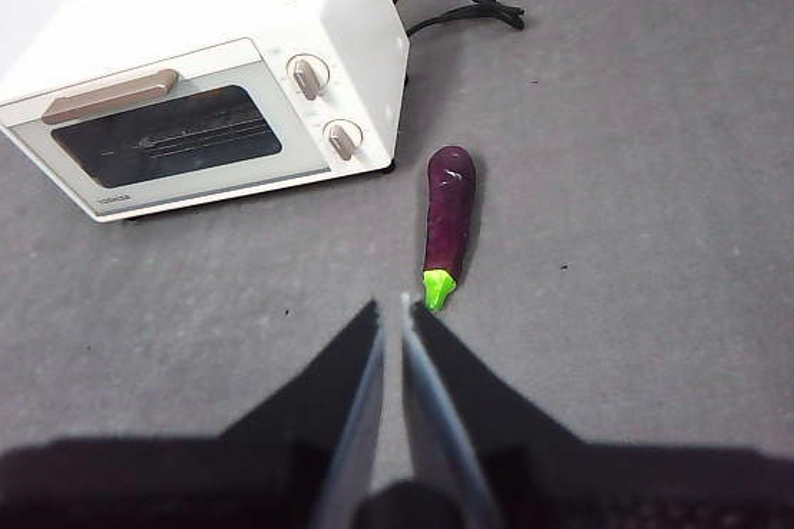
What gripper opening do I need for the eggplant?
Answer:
About 3.4 cm.
